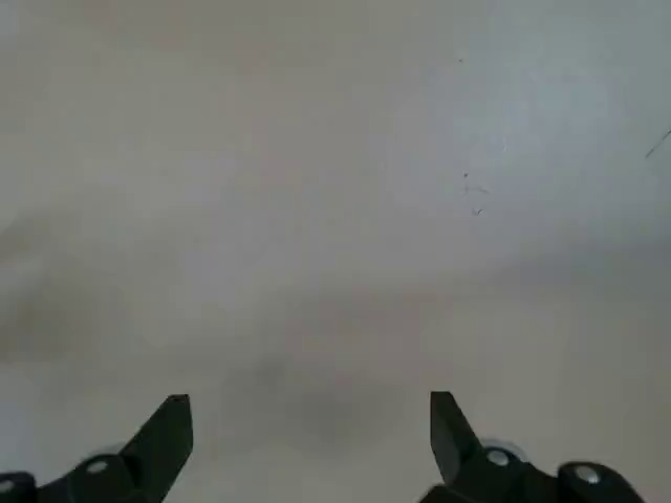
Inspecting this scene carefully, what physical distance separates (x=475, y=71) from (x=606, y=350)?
0.718 ft

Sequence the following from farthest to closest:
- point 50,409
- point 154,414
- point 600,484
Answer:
point 50,409 > point 154,414 > point 600,484

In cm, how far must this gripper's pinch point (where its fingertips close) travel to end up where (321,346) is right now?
17.2

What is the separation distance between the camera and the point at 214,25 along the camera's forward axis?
12.79 inches

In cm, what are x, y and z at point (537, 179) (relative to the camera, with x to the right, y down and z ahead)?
(14.2, -5.2, 28.5)

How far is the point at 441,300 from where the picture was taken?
305 mm

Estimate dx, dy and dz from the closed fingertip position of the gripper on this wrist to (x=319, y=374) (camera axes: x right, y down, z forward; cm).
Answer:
(-0.6, 4.4, 17.4)

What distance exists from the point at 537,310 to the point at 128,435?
0.369 meters

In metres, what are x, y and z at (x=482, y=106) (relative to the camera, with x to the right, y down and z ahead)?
(0.104, -0.105, 0.289)

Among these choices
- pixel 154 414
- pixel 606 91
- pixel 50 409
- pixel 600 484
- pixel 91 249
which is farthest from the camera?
pixel 50 409

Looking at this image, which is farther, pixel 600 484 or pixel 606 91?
pixel 606 91

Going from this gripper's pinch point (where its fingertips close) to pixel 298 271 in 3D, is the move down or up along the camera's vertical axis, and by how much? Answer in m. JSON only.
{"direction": "up", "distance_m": 0.040}

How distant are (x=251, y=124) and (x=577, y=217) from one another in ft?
0.830

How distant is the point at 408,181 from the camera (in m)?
0.303

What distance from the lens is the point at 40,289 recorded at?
0.378 meters

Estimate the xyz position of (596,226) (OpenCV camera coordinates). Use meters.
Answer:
(0.180, -0.018, 0.280)

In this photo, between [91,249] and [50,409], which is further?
[50,409]

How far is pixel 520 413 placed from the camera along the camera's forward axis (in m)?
0.300

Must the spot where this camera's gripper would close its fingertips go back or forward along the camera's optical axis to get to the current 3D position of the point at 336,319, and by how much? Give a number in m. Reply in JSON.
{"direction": "forward", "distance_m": 0.167}

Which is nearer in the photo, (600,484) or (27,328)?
(600,484)

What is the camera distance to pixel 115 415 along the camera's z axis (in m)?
0.373

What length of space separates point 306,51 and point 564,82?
0.187 metres

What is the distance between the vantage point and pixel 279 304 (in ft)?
1.087

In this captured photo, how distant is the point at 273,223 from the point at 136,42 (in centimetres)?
19.4

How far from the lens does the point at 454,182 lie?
297 millimetres

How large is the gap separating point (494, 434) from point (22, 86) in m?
0.498

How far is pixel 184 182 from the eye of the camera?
34.0 cm
